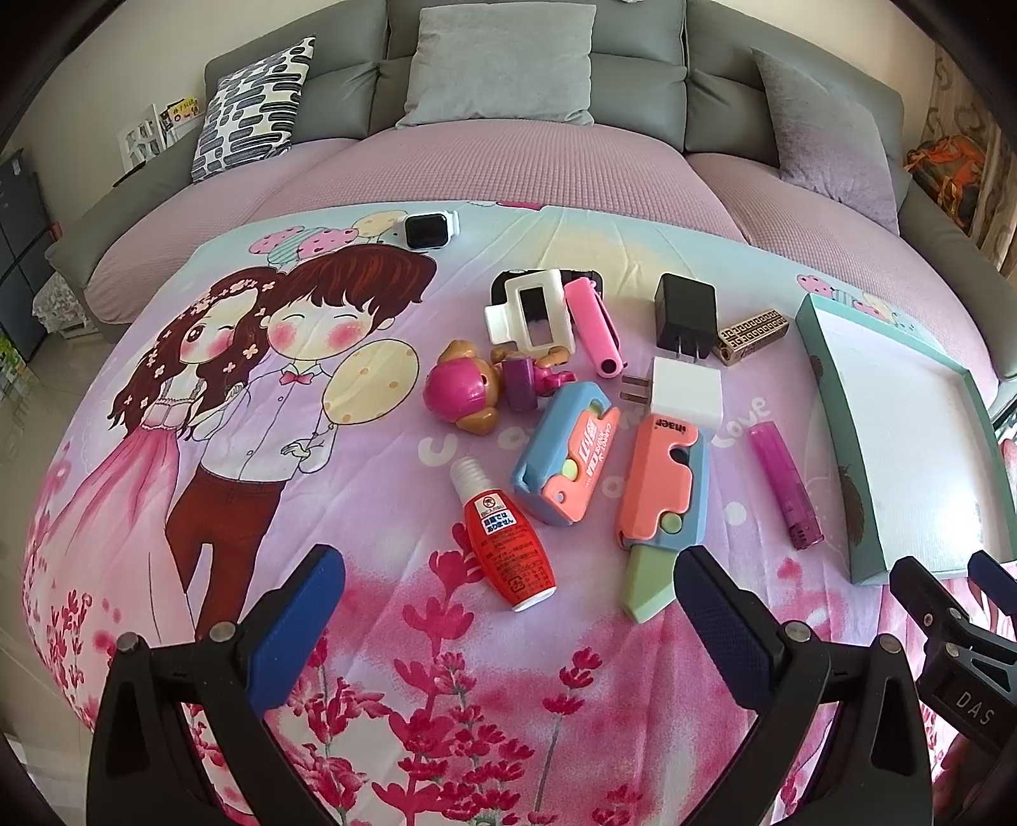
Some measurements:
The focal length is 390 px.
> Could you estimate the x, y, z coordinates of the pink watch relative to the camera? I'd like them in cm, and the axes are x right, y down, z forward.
[4.7, -6.0, 19.8]
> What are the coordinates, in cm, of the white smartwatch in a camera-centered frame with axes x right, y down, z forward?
[-6.6, -17.8, 29.6]
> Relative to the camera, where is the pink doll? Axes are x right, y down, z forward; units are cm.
[-2.2, -2.1, 18.9]
